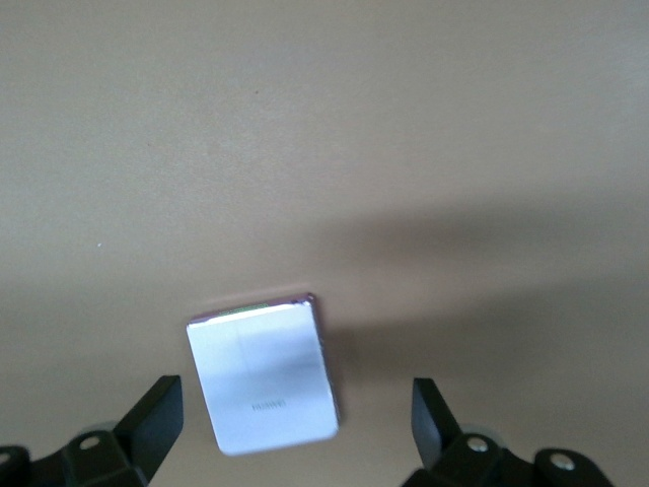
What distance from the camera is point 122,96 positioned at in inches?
8.91

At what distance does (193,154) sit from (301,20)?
0.316ft

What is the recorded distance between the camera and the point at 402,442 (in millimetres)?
246

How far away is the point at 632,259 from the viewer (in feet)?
0.726

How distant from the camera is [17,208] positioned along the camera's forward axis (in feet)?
0.784

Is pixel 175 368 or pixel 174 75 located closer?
pixel 174 75

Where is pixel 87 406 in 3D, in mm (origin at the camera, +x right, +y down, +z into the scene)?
(-157, 106, 255)

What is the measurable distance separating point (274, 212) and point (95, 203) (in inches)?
4.31

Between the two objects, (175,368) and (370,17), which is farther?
(175,368)

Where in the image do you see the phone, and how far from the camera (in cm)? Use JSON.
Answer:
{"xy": [266, 378], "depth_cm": 22.7}

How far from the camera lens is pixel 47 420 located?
25.8 centimetres

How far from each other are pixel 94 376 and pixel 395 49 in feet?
0.893

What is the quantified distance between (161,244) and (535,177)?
221mm

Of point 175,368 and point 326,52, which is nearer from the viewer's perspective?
point 326,52

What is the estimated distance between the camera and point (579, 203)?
219mm

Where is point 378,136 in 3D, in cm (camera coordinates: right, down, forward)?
(2.9, -6.1, 22.1)

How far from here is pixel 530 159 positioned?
0.712ft

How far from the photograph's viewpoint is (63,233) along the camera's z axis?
0.240m
